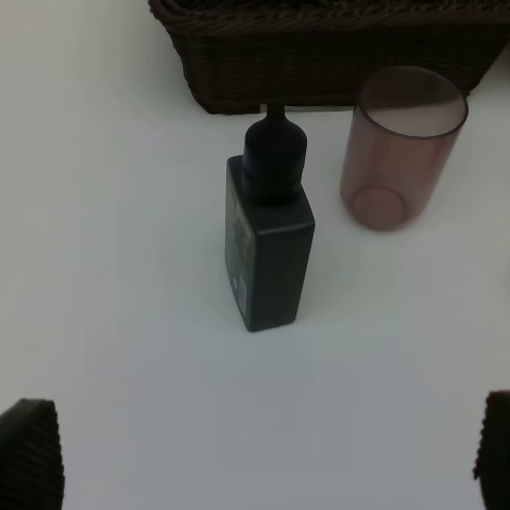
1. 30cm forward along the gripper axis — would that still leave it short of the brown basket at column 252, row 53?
Yes.
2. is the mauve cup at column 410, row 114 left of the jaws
No.
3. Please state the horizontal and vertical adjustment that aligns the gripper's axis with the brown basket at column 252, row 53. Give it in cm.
0.1cm left / 2.9cm up.
